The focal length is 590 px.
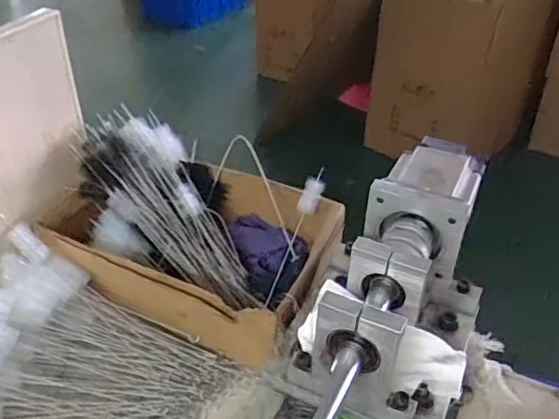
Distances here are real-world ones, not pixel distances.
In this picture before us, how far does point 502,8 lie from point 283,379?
234.1cm

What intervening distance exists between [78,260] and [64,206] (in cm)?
10.1

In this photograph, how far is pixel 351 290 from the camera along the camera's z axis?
1.598 feet

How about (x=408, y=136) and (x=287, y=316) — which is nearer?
(x=287, y=316)

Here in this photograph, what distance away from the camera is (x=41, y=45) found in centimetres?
57.0

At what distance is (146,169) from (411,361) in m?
0.348

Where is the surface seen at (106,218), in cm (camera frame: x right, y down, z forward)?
(-19.0, 1.0, 64.4)

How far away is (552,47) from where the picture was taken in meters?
2.258

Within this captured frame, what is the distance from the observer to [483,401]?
0.553 metres

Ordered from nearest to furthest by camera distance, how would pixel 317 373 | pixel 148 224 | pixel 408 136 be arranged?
1. pixel 317 373
2. pixel 148 224
3. pixel 408 136

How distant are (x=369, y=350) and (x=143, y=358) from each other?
0.769 feet

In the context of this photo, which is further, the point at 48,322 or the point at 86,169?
the point at 86,169

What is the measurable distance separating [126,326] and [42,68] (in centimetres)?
26.8

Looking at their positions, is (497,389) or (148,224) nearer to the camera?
(497,389)

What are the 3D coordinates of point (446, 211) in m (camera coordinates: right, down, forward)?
(0.143, 0.002, 0.504)

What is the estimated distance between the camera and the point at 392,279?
1.520 feet

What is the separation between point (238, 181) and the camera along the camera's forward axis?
69.8 centimetres

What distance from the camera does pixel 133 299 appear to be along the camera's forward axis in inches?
22.71

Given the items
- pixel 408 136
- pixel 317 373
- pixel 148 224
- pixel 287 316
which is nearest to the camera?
pixel 317 373

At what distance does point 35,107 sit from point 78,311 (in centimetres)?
21.0

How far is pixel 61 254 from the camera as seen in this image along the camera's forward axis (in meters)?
0.583

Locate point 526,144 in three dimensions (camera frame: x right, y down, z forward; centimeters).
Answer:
(106.0, -28.1, 252.8)

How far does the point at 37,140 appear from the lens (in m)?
0.606
